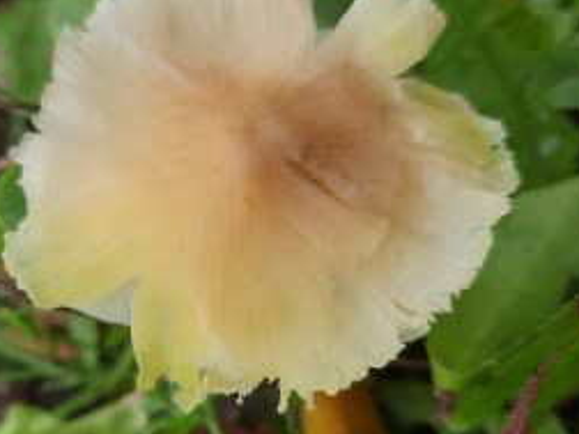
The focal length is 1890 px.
[INFO] the pale yellow mushroom cap at pixel [253, 177] camera range: 18.4 centimetres
[INFO] d(the pale yellow mushroom cap at pixel [253, 177], pixel [95, 168]): 1.6 centimetres
[INFO] pixel [37, 253] distance from viewpoint: 18.7 centimetres
[INFO] pixel [311, 345] observed depth: 18.6 centimetres
[INFO] camera-to-pixel [132, 237] distance: 18.5 centimetres
[INFO] real distance pixel [311, 345] to pixel [37, 253]: 2.9 centimetres
[INFO] pixel [95, 168] camera distance: 18.6 centimetres
